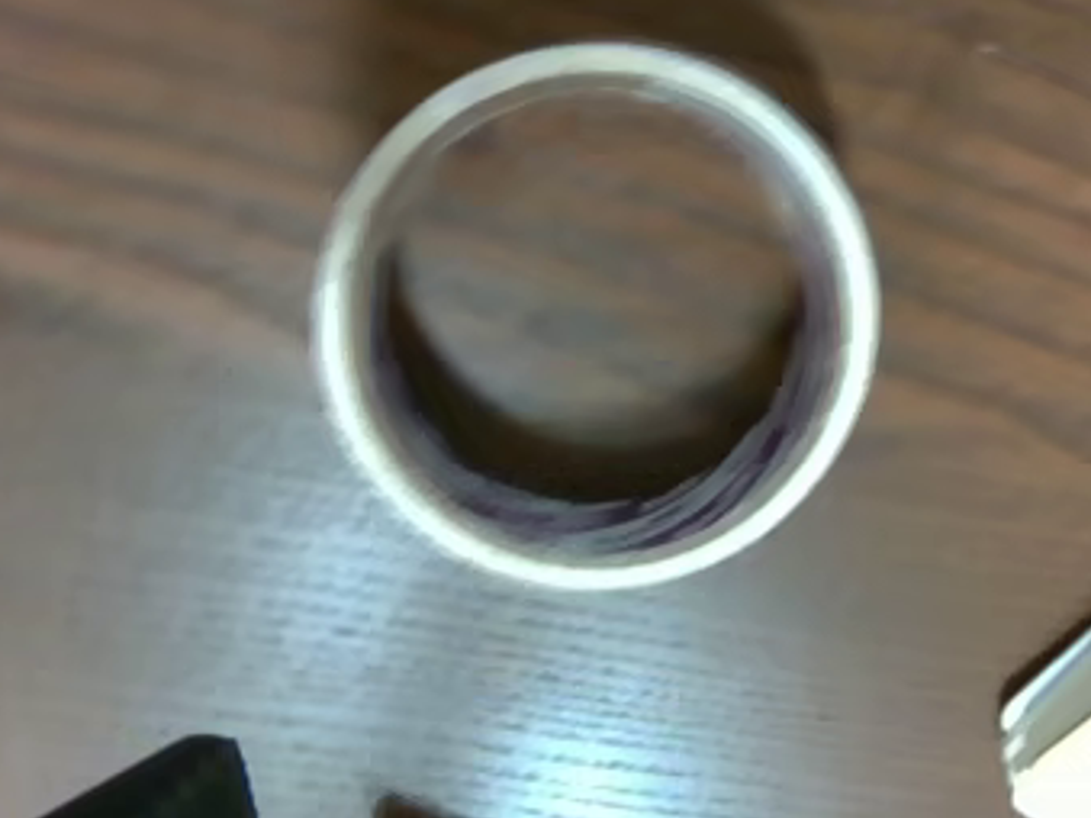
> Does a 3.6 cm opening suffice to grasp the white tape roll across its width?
no
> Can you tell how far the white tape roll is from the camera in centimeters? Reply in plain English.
The white tape roll sits about 18.5 cm away.
